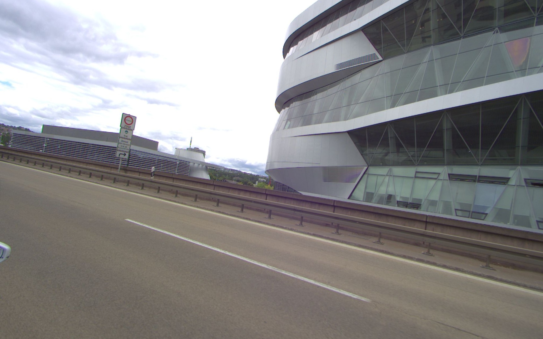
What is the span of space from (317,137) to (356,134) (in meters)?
7.00

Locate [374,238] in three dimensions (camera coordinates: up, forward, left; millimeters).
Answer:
(-1952, 9259, -3372)

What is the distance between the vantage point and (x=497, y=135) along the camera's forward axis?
2683 centimetres

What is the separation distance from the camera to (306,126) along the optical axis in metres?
45.1

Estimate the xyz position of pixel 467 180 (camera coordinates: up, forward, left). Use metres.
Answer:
(-0.35, 31.70, -22.14)

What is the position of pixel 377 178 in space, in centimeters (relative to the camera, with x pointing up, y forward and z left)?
(-16, 3626, -1355)

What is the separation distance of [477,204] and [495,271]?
25440mm

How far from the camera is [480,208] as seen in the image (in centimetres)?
2725

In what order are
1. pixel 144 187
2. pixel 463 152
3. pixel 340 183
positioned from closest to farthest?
1. pixel 144 187
2. pixel 463 152
3. pixel 340 183

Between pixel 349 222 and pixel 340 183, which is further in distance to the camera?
pixel 340 183

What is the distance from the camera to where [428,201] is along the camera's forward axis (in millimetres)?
30750

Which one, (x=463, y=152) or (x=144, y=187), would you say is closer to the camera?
(x=144, y=187)

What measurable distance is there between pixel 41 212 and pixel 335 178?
3703cm

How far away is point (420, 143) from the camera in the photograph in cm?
3192

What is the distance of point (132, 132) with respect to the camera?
56.3ft

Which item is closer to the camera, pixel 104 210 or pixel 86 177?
pixel 104 210

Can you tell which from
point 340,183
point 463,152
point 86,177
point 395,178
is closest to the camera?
point 86,177

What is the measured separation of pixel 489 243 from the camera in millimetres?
7922

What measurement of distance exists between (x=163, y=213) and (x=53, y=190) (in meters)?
5.14

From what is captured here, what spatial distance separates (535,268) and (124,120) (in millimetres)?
19242

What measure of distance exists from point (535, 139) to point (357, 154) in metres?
17.7

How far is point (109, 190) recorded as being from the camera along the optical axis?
1314 centimetres

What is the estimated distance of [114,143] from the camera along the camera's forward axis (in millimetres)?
16585
